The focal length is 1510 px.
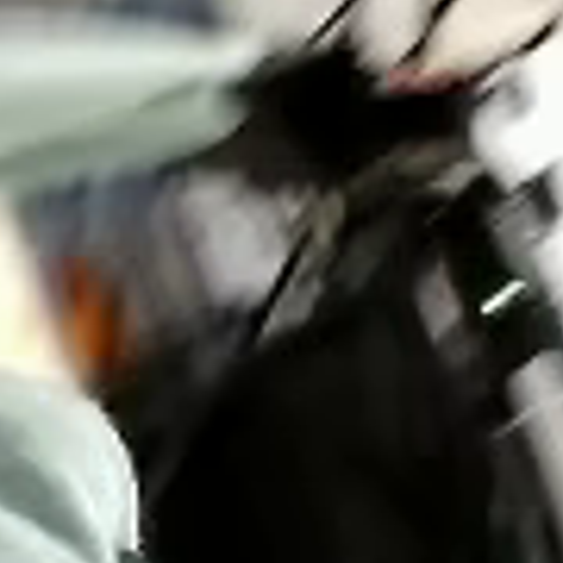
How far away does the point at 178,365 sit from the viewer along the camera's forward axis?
2043mm

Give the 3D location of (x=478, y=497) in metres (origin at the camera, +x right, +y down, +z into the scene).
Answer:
(0.225, 0.249, 1.755)

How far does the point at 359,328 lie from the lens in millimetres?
1789

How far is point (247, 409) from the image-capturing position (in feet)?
5.996

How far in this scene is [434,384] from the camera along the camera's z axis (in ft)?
5.801

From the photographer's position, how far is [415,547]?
5.844 feet

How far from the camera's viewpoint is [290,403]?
5.951 ft

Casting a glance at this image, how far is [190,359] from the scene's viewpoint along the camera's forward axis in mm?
2048

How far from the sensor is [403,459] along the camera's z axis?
178.4 centimetres

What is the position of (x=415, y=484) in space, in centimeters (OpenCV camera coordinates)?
(15.7, 23.9, 178.0)

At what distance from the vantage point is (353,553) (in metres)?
1.803
